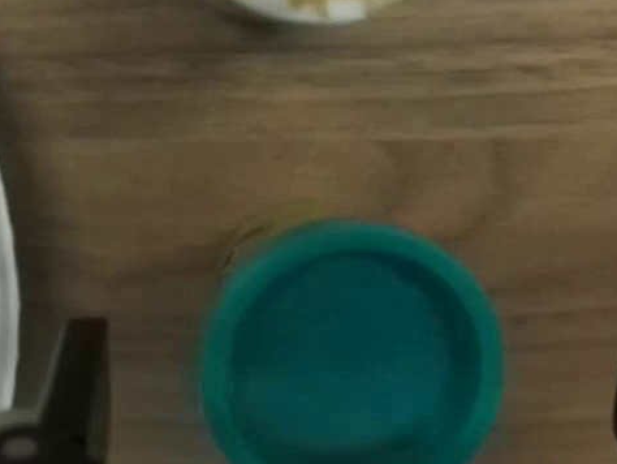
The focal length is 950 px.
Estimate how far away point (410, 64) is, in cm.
20.3
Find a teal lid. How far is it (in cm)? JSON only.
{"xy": [354, 334], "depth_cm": 16.2}
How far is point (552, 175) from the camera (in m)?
0.210
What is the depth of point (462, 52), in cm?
20.3
